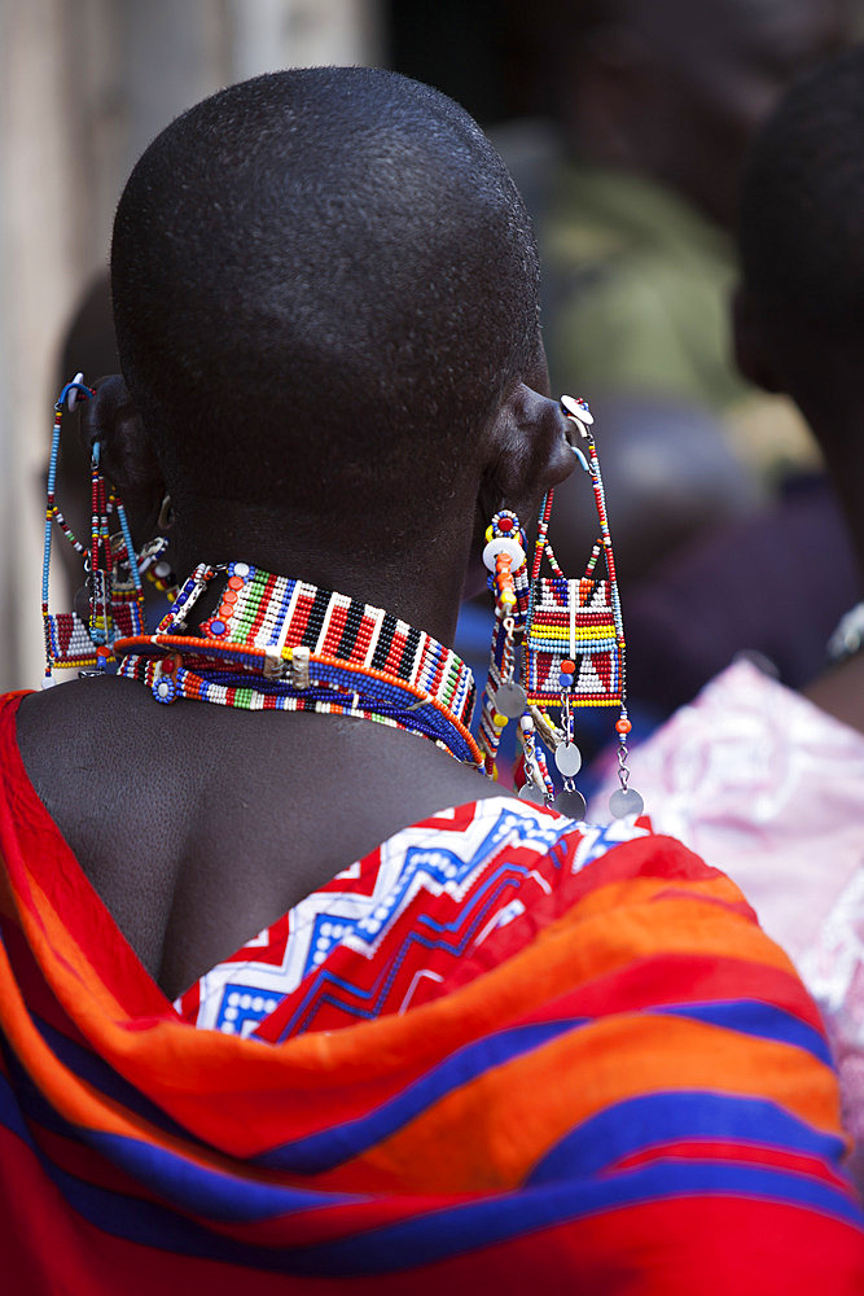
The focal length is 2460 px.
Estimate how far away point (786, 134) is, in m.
1.294
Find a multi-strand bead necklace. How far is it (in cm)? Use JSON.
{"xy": [303, 656], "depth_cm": 88.1}
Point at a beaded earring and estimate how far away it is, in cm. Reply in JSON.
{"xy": [558, 646], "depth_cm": 97.5}
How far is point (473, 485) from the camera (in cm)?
91.3
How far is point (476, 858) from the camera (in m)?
0.836
